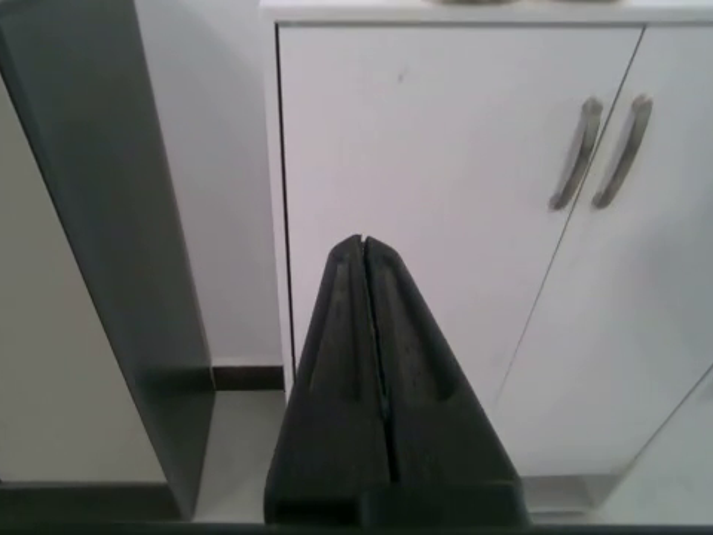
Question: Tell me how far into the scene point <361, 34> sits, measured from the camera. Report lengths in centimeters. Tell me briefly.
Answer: Relative to the camera, point <361, 34> sits at a depth of 27 cm.

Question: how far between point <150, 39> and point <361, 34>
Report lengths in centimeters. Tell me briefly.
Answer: The vector from point <150, 39> to point <361, 34> has a length of 30 cm.

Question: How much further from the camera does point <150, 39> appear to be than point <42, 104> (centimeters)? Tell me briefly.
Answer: Along the optical axis, point <150, 39> is offset behind point <42, 104> by 18 cm.

